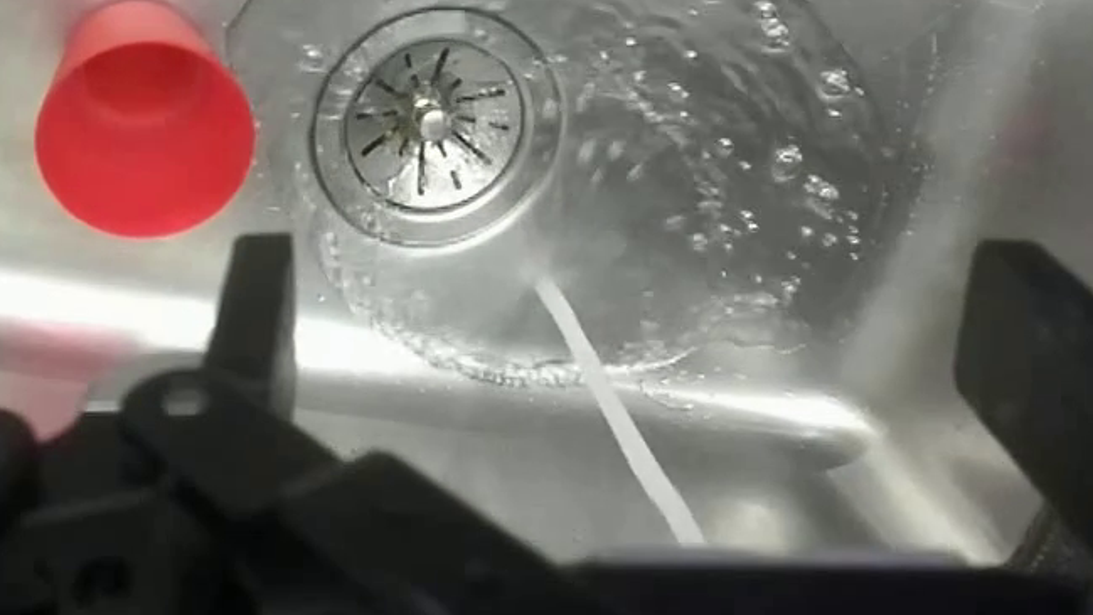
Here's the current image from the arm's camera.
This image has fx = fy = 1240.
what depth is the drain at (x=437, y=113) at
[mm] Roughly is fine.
544 mm

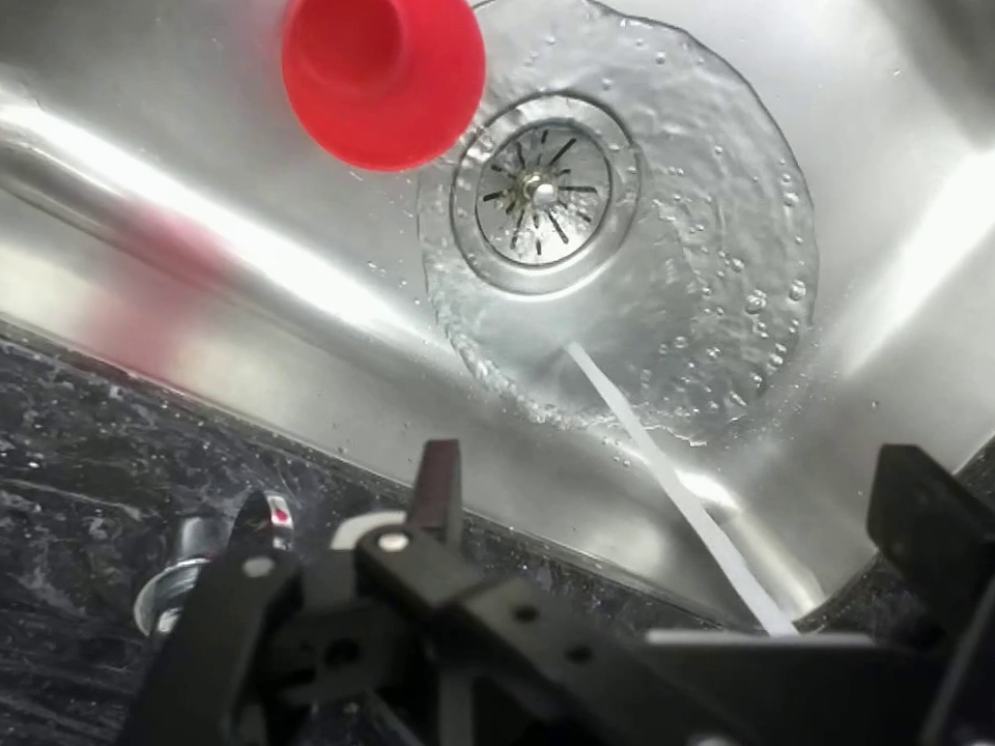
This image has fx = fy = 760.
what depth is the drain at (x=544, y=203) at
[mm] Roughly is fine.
421 mm

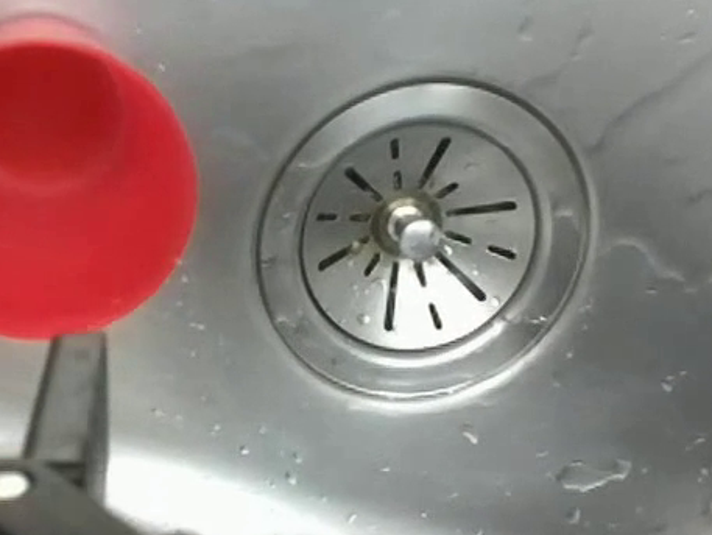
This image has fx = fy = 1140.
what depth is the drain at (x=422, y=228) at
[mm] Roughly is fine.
378 mm

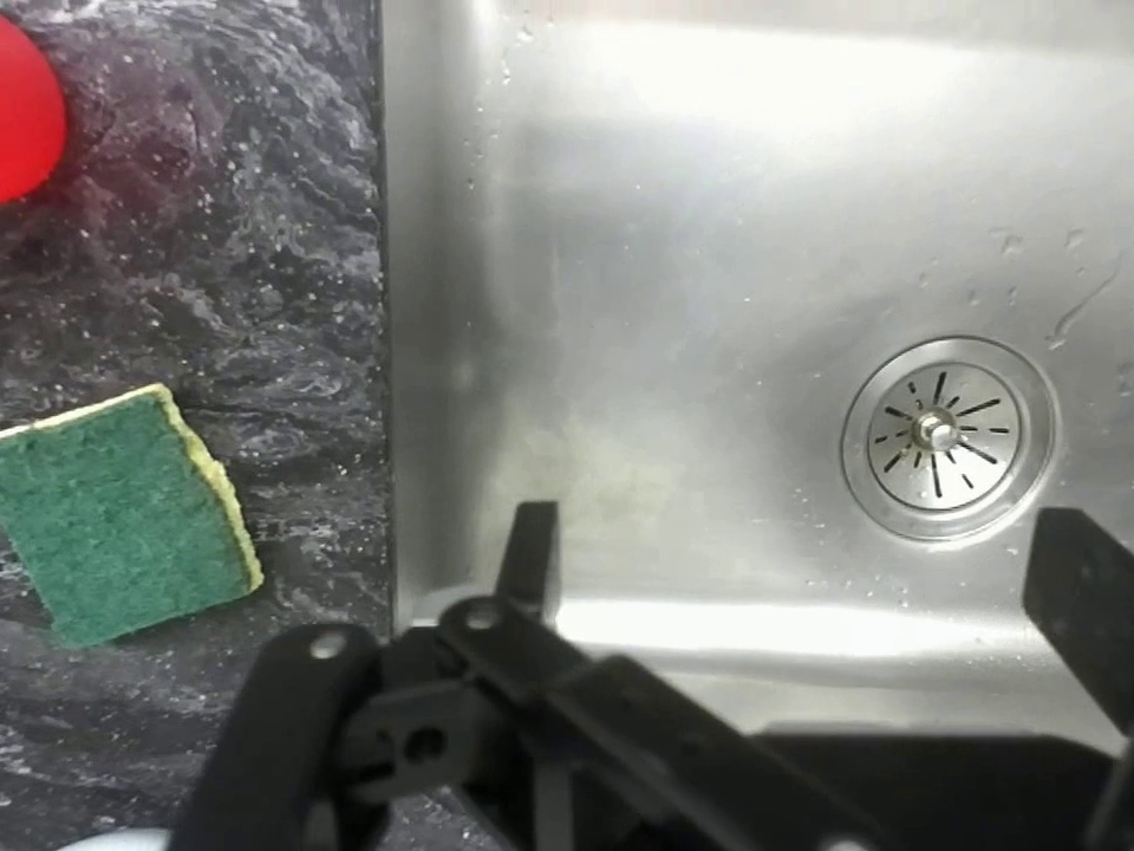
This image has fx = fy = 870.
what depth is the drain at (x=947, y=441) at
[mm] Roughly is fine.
460 mm

